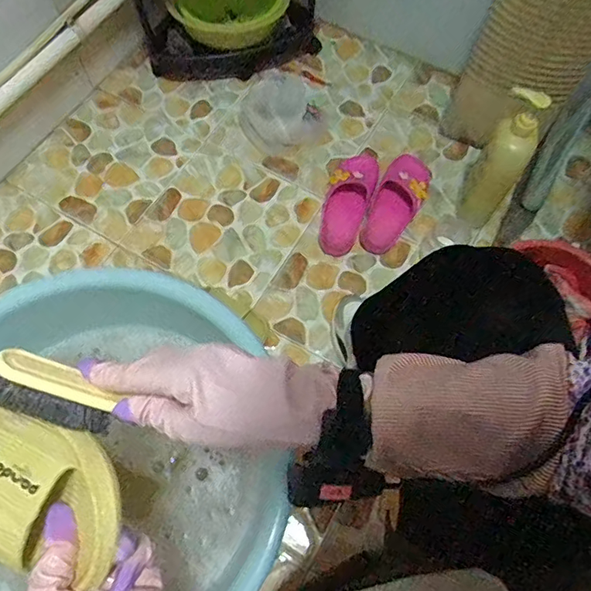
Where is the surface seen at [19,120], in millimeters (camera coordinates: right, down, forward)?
(-605, -384, 1084)

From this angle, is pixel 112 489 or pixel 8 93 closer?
pixel 112 489

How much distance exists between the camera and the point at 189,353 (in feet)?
1.206

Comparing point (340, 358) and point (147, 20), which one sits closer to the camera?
point (340, 358)

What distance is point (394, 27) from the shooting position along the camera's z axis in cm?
98.6

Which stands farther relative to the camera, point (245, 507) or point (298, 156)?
point (298, 156)

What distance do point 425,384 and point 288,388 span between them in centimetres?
9.8

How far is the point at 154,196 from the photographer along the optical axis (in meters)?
1.006

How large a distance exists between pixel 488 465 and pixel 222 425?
187 millimetres

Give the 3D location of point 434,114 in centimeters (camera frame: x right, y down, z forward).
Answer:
(28.7, -37.3, 102.1)

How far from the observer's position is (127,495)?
590mm

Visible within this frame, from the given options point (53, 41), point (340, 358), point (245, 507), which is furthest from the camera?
point (53, 41)

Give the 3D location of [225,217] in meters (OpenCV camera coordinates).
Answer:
(-0.139, -0.154, 0.982)

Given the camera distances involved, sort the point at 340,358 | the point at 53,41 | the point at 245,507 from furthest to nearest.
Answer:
1. the point at 53,41
2. the point at 340,358
3. the point at 245,507

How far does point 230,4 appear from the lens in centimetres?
99.0

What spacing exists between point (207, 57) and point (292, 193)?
36.7 cm

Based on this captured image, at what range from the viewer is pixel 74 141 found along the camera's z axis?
1.047 m

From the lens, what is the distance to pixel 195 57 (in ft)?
3.510

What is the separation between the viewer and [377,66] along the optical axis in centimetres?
106.8

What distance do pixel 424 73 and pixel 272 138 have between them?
0.343 metres

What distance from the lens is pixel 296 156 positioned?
1.034 meters

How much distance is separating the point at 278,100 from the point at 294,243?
0.304 metres

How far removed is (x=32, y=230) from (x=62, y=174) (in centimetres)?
13.4
